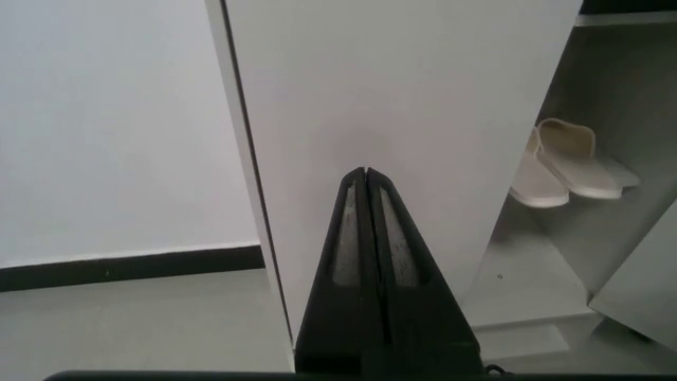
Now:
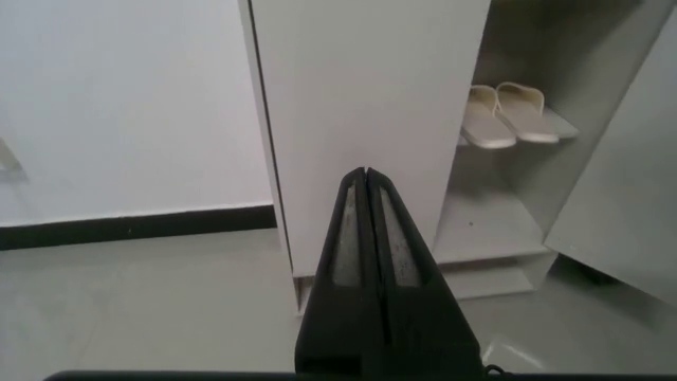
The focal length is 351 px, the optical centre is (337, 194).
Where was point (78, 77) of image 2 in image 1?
[35, 108]
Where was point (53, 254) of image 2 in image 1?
[19, 299]
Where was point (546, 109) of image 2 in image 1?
[598, 151]
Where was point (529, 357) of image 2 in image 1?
out of view
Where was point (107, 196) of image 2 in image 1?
[79, 236]
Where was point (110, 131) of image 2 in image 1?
[78, 168]
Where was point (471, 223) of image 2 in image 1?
[500, 277]
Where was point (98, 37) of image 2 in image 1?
[56, 62]
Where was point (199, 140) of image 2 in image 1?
[183, 176]
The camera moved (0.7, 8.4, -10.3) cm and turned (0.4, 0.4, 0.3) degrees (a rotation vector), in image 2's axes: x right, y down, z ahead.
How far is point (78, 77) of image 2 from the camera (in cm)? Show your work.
In image 1: (35, 108)
Lens distortion: small
With the camera's turn undone = (35, 108) rotated by (-0.4, -0.4, -0.3) degrees = (31, 112)
Parallax in x = 31 - 78 = -47 px
Pixels from centre = 31 - 337 = -306 px
Depth = (focal length · move right - pixels from centre · move ahead) / parallax = (351 · 0.7 - (-306) · (-10.3)) / (-47) = (245.7 - 3151.8) / (-47) = -2906.1 / (-47) = 61.8 cm
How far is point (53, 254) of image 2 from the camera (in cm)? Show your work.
In image 1: (19, 299)
Lens distortion: small
With the camera's turn undone = (19, 299) rotated by (-0.4, -0.4, -0.3) degrees = (14, 304)
Parallax in y = 304 - 254 = 50 px
Pixels from centre = 304 - 194 = 110 px
Depth = (focal length · move down - pixels from centre · move ahead) / parallax = (351 · 8.4 - 110 · (-10.3)) / 50 = (2948.4 - (-1133)) / 50 = 4081.4 / 50 = 81.6 cm
